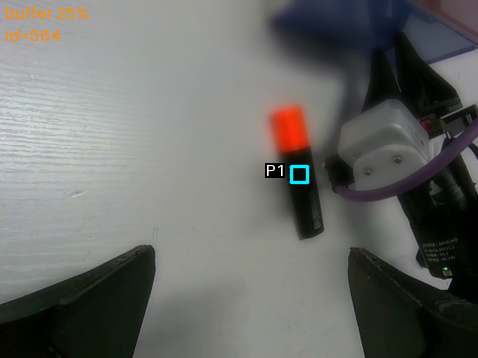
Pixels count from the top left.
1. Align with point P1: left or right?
Confirmed: right.
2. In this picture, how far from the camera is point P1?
Roughly 27.5 centimeters from the viewpoint.
